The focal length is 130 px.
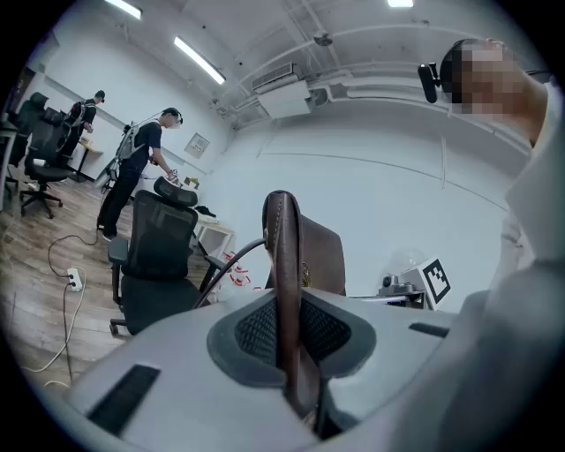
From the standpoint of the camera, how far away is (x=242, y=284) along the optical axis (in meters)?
1.13

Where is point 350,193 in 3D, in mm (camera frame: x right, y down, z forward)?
(613, -282, 1159)

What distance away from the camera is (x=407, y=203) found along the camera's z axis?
853mm

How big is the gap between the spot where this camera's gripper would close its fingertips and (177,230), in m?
1.12

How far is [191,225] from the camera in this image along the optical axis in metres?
0.98

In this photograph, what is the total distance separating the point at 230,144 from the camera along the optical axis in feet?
10.00

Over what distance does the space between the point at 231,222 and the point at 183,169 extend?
218.0 centimetres

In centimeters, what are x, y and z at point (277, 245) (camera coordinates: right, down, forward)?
(-0.5, 1.6, 9.4)

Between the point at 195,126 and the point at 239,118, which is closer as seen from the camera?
the point at 195,126

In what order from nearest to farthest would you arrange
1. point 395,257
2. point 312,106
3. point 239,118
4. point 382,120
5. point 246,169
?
point 395,257 → point 382,120 → point 312,106 → point 246,169 → point 239,118

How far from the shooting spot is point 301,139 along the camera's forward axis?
1.75 m

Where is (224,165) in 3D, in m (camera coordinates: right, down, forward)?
(-1.365, -1.338, 2.767)

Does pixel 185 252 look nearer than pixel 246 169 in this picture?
Yes

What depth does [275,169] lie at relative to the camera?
1810mm

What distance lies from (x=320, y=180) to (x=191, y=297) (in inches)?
59.94

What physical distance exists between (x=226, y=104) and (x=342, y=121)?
2.68m

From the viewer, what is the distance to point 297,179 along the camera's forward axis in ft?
5.07

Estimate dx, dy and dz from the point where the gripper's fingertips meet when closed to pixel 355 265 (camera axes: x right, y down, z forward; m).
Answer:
(0.553, 0.276, 0.850)

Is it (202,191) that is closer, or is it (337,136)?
(337,136)

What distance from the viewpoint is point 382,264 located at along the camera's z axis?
0.85 m

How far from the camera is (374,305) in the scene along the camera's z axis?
0.197ft

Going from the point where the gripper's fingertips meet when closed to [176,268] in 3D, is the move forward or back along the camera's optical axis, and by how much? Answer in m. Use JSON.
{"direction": "forward", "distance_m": 0.690}

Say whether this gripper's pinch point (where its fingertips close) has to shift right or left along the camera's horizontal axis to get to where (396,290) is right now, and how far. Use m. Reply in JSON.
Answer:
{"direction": "right", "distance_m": 0.156}

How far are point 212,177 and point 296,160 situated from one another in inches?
90.18

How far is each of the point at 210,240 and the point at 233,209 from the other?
70.8 centimetres

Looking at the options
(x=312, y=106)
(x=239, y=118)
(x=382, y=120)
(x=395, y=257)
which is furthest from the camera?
(x=239, y=118)

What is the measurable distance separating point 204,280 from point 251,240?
2.841 ft
